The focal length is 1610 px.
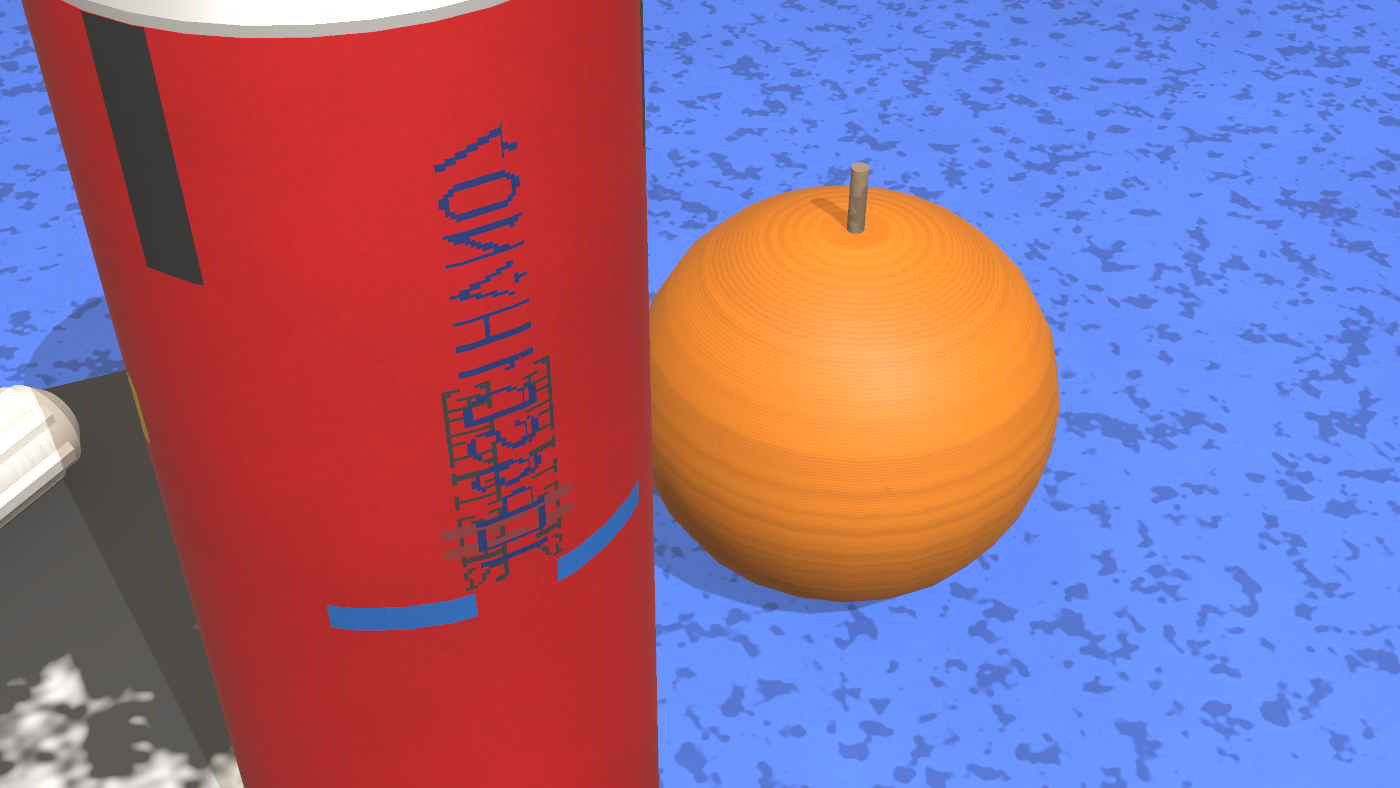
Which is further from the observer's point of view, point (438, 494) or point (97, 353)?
point (97, 353)

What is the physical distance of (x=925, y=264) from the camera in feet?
0.74

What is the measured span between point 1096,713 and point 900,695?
0.03 meters

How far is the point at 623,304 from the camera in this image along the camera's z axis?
15.3 cm

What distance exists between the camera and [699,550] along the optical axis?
10.38 inches

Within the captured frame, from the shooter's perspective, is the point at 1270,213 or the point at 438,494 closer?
the point at 438,494

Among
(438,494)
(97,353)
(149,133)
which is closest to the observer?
(149,133)

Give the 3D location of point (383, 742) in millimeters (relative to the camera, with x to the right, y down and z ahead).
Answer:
(-33, 36, 169)

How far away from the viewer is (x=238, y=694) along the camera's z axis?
0.17 meters

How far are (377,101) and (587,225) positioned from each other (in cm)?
2.5

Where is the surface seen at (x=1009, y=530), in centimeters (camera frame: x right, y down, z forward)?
(5.1, 2.3, 26.7)

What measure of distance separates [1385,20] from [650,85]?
0.19 m

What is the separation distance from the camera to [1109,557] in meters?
0.26

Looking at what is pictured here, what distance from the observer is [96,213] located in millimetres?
138

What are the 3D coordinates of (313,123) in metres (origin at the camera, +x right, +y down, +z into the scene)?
(-0.029, -0.021, 0.122)

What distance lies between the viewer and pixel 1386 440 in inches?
11.24

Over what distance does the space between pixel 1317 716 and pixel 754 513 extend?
90 mm

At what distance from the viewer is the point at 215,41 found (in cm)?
11.8

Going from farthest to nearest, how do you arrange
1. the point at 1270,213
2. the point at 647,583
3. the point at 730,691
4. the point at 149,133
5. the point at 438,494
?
the point at 1270,213, the point at 730,691, the point at 647,583, the point at 438,494, the point at 149,133

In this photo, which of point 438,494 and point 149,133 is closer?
point 149,133

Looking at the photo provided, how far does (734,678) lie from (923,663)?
29 mm

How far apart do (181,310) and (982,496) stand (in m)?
0.12

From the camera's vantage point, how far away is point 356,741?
169 mm
